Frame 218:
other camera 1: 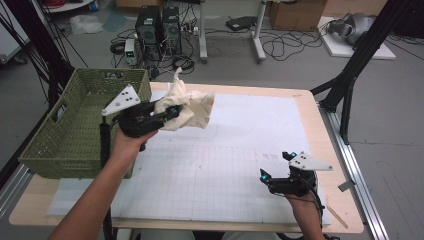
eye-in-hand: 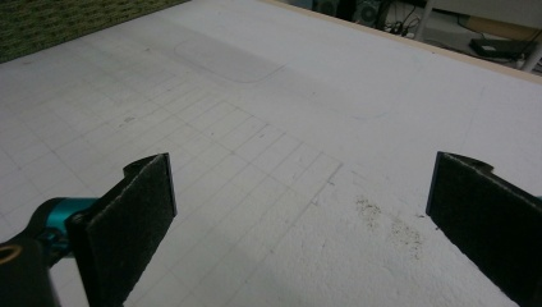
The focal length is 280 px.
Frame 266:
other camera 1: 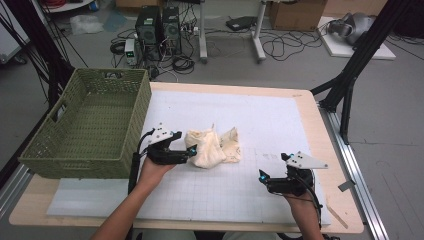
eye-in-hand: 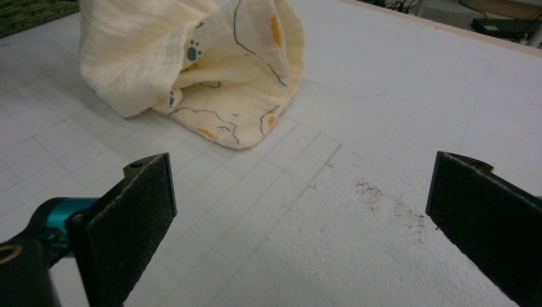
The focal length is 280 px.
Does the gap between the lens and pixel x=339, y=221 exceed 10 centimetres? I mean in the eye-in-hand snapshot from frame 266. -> Yes.
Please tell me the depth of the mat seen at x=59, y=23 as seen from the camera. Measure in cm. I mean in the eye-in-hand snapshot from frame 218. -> 35.6
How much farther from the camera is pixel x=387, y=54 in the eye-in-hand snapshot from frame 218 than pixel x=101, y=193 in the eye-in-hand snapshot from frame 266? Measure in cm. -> 18.3
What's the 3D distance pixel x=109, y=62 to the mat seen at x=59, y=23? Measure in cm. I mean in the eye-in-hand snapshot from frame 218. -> 9.4
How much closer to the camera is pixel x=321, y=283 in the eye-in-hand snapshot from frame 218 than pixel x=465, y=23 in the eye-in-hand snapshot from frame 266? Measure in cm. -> 169.8
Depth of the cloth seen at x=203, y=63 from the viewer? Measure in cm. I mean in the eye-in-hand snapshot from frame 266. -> 22.9
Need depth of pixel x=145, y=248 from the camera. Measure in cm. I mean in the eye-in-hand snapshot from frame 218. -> 7.8
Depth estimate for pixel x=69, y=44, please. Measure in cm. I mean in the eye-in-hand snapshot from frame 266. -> 31.5
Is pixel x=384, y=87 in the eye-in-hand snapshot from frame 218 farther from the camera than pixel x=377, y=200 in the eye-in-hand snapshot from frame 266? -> Yes.
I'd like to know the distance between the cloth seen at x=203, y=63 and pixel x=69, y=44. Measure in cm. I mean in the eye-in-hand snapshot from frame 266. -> 20.2
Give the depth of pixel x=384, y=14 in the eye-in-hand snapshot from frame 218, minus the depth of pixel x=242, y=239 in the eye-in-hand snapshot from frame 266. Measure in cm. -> 147.1
